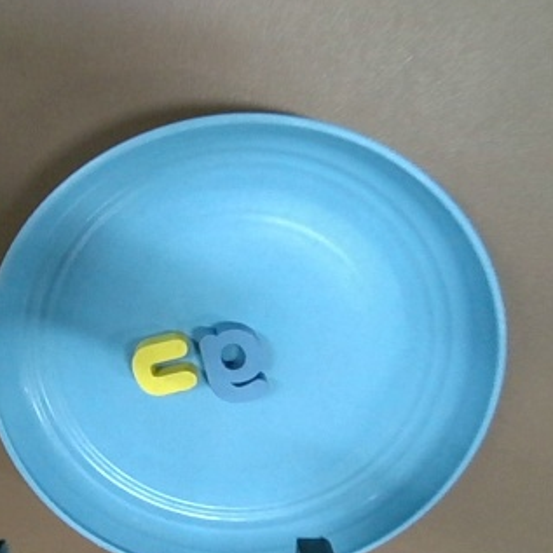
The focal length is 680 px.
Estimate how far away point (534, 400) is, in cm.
28.9
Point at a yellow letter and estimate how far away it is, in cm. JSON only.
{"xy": [168, 348], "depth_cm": 26.8}
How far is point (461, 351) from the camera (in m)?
0.26
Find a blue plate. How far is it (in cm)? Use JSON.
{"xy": [288, 227], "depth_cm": 25.4}
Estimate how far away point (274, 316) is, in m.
0.27
